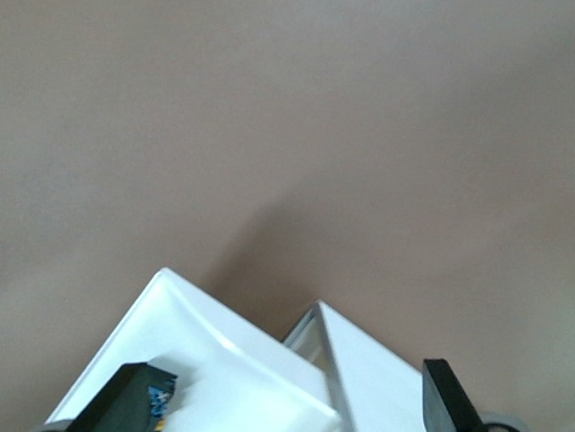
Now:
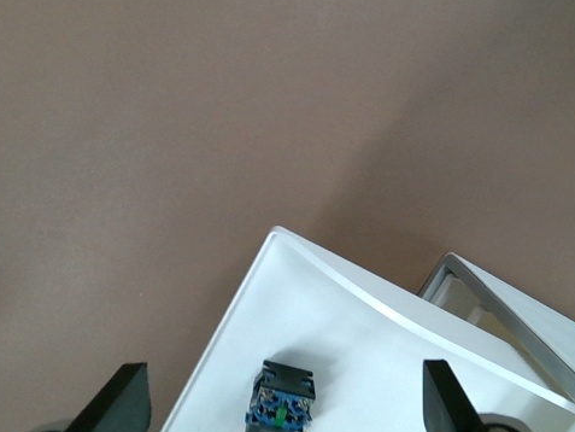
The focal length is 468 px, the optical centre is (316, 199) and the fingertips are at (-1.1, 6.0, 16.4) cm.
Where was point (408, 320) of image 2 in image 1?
[236, 347]
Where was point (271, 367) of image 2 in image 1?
[148, 368]
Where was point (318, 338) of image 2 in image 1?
[185, 351]
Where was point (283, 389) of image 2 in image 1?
[152, 384]
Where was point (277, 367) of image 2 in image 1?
[151, 368]
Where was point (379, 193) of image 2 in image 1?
[268, 247]
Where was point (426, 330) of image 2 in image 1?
[249, 356]
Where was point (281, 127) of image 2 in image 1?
[197, 186]
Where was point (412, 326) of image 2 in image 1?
[239, 352]
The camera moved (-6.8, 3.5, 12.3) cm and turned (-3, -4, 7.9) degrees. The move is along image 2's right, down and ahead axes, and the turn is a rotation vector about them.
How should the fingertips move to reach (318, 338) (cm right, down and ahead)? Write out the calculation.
Same point in image 1: (185, 351)
Lens distortion: small
With the camera's turn undone = (185, 351) rotated by (3, 4, -7.9) degrees = (241, 336)
Disparity in x = 241 − 318 = -77 px
Pixels from centre = 241 − 316 = -75 px
Depth = (focal length × move right − pixels from centre × move ahead) ÷ disparity = (468 × (-6.8) − (-75) × 12.3) ÷ (-77) = (-3182.4 − (-922.5)) ÷ (-77) = -2259.9 ÷ (-77) = 29.3 cm
Right of the camera = (x − centre x) × depth ÷ focal length = (318 − 316) × 29.3 ÷ 468 = 0.1 cm
Down from the camera = (y − centre y) × depth ÷ focal length = (338 − 199) × 29.3 ÷ 468 = 8.7 cm
From the fingertips = (right, down, depth) − fingertips = (0.1, 8.7, 29.3) − (-1.1, 6.0, 16.4) = (1.2, 2.7, 12.9) cm
Between the fingers? no
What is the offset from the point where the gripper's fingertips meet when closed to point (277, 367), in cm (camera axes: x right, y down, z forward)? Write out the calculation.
Same point in image 1: (151, 368)
Lens distortion: small
With the camera's turn undone = (151, 368) rotated by (3, 4, -7.9) degrees = (211, 356)
Disparity in x = 211 − 277 = -66 px
Pixels from centre = 211 − 316 = -105 px
Depth = (focal length × move right − pixels from centre × move ahead) ÷ disparity = (468 × (-6.8) − (-105) × 12.3) ÷ (-66) = (-3182.4 − (-1291.5)) ÷ (-66) = -1890.9 ÷ (-66) = 28.7 cm
Right of the camera = (x − centre x) × depth ÷ focal length = (277 − 316) × 28.7 ÷ 468 = -2.4 cm
Down from the camera = (y − centre y) × depth ÷ focal length = (367 − 199) × 28.7 ÷ 468 = 10.3 cm
From the fingertips = (right, down, depth) − fingertips = (-2.4, 10.3, 28.7) − (-1.1, 6.0, 16.4) = (-1.3, 4.3, 12.3) cm
Between the fingers? no
